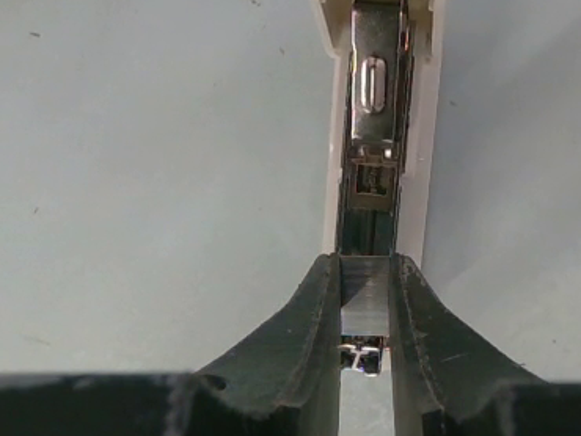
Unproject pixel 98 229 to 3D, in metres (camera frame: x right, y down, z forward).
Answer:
(-0.062, 0.004, 0.209)

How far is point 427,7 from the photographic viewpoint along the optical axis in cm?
13.2

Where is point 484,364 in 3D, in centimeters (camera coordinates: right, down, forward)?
(2.6, 2.0, 8.0)

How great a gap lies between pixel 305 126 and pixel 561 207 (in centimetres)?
8.0

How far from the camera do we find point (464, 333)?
93 millimetres

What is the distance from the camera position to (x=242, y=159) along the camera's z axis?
19.3 centimetres

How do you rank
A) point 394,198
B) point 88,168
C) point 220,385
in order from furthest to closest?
point 88,168 → point 394,198 → point 220,385

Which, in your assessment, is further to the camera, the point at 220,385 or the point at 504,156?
the point at 504,156

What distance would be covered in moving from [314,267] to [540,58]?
0.092 meters

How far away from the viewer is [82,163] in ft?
0.677

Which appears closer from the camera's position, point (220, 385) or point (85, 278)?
point (220, 385)

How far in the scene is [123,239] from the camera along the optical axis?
20.8 cm

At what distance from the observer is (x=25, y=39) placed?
0.203 m

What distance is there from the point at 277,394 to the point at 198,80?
138 millimetres

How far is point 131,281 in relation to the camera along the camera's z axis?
21.0 cm

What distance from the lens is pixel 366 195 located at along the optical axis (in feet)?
0.522

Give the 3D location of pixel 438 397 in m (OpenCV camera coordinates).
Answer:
(0.016, 0.020, 0.067)

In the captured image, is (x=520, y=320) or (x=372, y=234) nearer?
(x=372, y=234)

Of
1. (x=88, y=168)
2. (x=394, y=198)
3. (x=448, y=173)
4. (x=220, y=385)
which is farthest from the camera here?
(x=88, y=168)

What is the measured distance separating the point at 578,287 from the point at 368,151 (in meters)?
0.081

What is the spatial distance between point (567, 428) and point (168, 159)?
0.178 metres

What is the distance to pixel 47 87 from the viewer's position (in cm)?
20.4

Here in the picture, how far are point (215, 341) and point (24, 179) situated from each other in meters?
0.082
